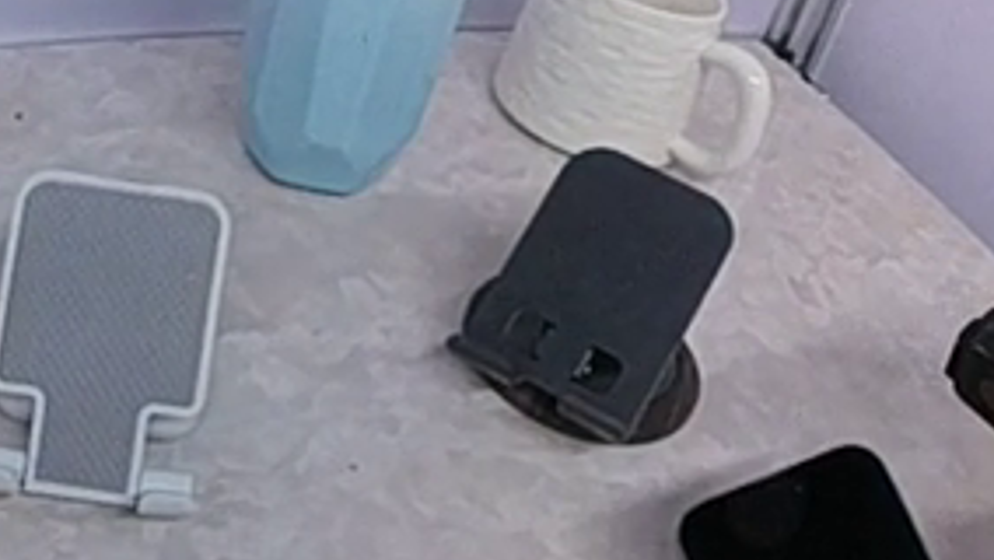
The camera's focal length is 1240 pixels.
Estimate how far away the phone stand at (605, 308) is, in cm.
44.5
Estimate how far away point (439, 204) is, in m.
0.517
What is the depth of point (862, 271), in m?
0.562
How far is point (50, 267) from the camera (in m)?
0.358
